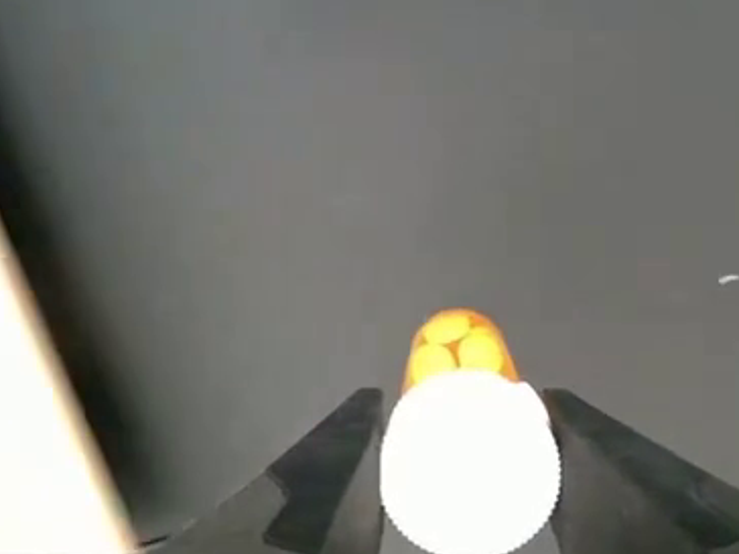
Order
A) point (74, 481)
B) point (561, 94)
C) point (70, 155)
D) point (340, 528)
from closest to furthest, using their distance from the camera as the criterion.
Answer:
1. point (340, 528)
2. point (561, 94)
3. point (74, 481)
4. point (70, 155)

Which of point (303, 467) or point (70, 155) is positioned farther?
point (70, 155)

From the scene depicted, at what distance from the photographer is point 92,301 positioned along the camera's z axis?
33.8 centimetres

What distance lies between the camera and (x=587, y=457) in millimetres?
87

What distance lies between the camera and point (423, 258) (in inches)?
11.55

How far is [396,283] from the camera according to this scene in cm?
29.8

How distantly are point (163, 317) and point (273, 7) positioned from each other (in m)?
0.154

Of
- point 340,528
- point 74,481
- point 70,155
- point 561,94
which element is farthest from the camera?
point 70,155

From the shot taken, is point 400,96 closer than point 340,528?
No

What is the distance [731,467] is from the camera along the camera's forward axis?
0.272m

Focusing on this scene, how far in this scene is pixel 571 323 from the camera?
0.922ft

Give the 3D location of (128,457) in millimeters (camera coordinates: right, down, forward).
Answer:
(-124, 94, 347)

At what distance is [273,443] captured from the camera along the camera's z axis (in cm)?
32.5

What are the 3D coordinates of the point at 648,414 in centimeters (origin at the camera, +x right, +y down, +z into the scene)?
(12.3, 6.1, 27.8)

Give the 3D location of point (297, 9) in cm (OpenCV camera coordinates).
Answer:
(-3.1, -11.6, 29.2)

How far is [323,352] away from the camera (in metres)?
0.311

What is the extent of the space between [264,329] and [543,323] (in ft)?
0.426

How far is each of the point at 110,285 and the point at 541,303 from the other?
209 millimetres

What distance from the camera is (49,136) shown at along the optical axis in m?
0.330

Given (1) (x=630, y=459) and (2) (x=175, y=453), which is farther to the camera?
(2) (x=175, y=453)

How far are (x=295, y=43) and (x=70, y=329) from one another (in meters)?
0.183

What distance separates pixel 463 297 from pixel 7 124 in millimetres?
238

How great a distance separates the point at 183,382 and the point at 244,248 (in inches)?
3.00
